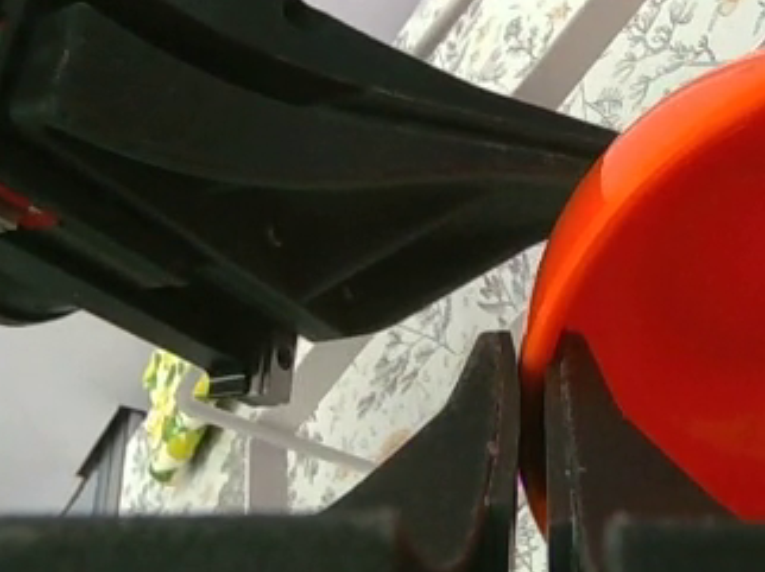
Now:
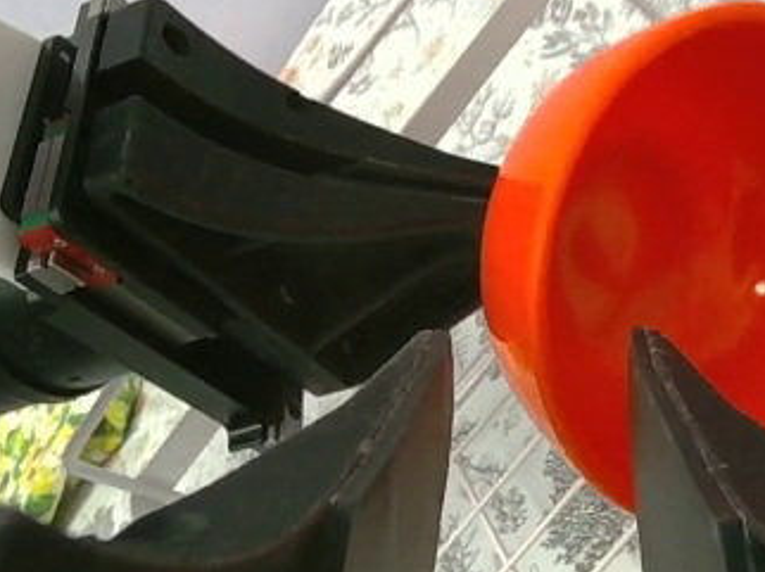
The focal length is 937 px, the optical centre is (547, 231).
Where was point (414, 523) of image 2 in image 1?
on the gripper
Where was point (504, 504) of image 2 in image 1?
hidden
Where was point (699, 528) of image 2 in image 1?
on the gripper
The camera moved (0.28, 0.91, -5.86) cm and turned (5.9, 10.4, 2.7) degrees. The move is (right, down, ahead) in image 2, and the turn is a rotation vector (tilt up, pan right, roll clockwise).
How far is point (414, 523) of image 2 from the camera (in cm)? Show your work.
Match in image 1: it moves with the camera, so can't triangulate
Depth ≈ 10.8 cm
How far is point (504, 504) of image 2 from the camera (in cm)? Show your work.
Match in image 1: hidden, so can't triangulate
Depth ≈ 36.4 cm
